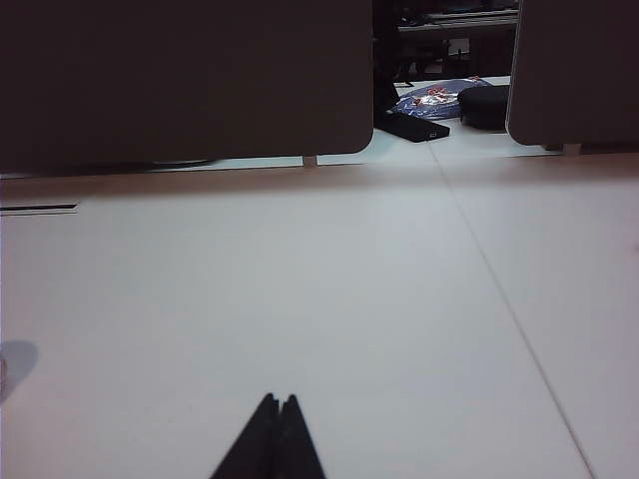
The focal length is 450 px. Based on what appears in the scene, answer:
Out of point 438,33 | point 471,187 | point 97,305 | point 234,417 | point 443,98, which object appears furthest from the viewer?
point 438,33

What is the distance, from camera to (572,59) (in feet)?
2.036

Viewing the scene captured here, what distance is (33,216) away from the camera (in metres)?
0.622

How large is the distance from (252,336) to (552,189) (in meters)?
0.446

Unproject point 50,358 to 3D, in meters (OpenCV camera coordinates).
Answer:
(-0.218, 0.096, 0.361)

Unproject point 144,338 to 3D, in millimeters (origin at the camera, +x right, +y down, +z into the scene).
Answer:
(-149, 83, 376)

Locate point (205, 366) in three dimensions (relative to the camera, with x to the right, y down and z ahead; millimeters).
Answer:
(-90, 96, 341)

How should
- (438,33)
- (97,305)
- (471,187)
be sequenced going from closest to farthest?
(97,305), (471,187), (438,33)

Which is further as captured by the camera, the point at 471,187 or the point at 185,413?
the point at 471,187

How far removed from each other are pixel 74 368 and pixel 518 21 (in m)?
0.649

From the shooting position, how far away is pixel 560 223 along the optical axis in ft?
1.665

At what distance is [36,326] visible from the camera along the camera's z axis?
40.0cm

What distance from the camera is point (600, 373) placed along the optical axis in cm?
31.1

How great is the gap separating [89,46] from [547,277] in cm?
66.5

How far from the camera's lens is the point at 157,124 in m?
0.705

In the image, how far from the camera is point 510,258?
447 millimetres

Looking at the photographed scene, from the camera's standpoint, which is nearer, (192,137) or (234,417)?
(234,417)

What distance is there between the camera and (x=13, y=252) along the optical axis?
0.531m

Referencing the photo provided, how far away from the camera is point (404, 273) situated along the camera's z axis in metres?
0.435

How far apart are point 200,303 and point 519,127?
53.3 centimetres

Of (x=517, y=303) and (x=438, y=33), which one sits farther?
(x=438, y=33)

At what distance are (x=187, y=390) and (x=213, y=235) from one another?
246mm

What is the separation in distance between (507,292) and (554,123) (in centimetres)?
39.1
